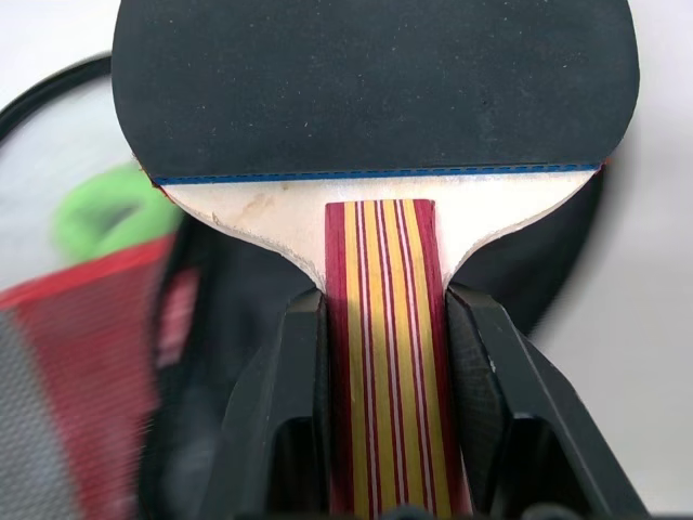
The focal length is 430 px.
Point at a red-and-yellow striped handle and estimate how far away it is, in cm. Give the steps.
Location: (384, 359)
Endpoints: (332, 362), (447, 356)
Size in the image = √((447 − 332)² + (362 − 356)²) = 115 px
True size ≈ 2.2 cm
Distance from the camera = focal length × true size ÷ size in the image = 430 × 2.2 ÷ 115 = 8.2 cm
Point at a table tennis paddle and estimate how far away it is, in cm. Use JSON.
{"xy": [374, 88], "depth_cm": 10.5}
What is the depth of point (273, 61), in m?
0.107
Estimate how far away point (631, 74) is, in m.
0.106
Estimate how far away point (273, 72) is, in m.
0.107
